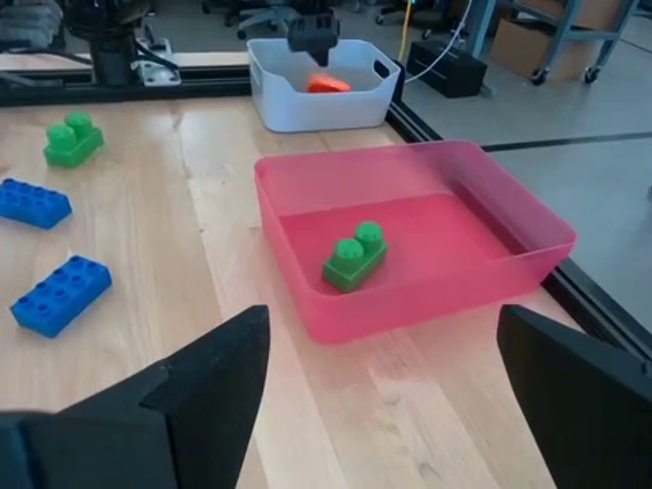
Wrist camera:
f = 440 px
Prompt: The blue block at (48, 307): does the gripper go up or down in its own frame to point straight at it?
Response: Move the gripper down.

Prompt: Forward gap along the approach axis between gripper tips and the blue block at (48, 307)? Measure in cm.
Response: Roughly 17.5 centimeters ahead of the tips.

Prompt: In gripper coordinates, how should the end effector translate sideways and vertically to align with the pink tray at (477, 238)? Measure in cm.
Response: It's 13.0 centimeters to the right and 9.6 centimeters down in the gripper's frame.

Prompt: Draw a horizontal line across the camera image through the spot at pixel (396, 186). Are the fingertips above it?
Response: No.

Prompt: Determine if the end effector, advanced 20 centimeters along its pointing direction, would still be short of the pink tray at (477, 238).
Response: Yes

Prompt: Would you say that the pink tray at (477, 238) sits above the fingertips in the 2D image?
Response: Yes.

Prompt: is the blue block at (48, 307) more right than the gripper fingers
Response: No

